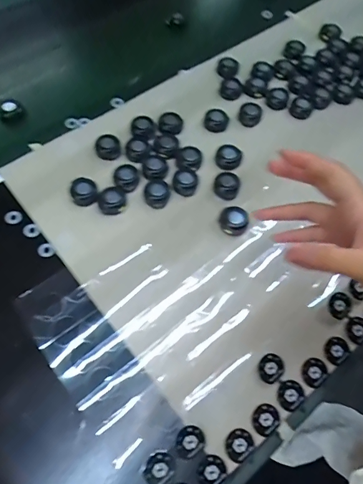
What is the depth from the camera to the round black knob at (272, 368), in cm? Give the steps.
Edges: (270, 353), (270, 384)
Real size across the line of sight ≈ 2.6 cm
Size in pixels = 384 − 353 = 31 px
Focal length ≈ 390 px
Depth = focal length × real size ÷ size in pixels = 390 × 2.6 ÷ 31 = 32.7 cm
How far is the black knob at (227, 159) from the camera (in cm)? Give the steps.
Edges: (215, 157), (242, 157)
Real size across the line of sight ≈ 3.0 cm
Size in pixels = 242 − 215 = 27 px
Depth = focal length × real size ÷ size in pixels = 390 × 3.0 ÷ 27 = 43.3 cm
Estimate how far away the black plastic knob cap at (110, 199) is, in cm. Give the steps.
Edges: (97, 201), (126, 201)
Real size across the line of sight ≈ 3.0 cm
Size in pixels = 126 − 97 = 29 px
Depth = focal length × real size ÷ size in pixels = 390 × 3.0 ÷ 29 = 40.3 cm
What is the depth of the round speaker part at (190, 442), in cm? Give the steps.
Edges: (189, 425), (189, 458)
Real size across the line of sight ≈ 2.6 cm
Size in pixels = 458 − 425 = 33 px
Depth = focal length × real size ÷ size in pixels = 390 × 2.6 ÷ 33 = 30.7 cm
